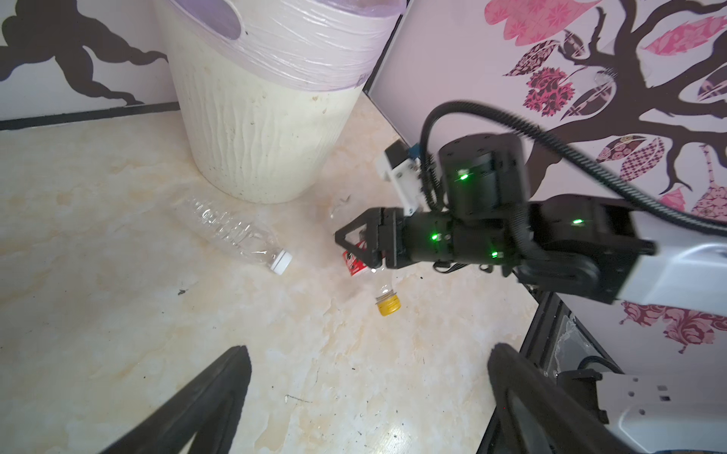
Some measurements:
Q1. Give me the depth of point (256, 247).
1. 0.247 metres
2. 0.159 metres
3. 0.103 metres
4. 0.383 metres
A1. 4

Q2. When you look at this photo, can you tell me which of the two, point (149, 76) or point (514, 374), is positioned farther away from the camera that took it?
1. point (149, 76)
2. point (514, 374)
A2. 1

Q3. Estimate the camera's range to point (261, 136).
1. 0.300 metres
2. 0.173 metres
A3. 1

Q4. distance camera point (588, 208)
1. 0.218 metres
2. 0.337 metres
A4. 1

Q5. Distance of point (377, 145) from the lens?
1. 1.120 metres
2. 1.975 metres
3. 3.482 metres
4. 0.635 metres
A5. 4

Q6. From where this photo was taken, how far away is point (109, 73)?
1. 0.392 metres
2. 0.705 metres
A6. 1

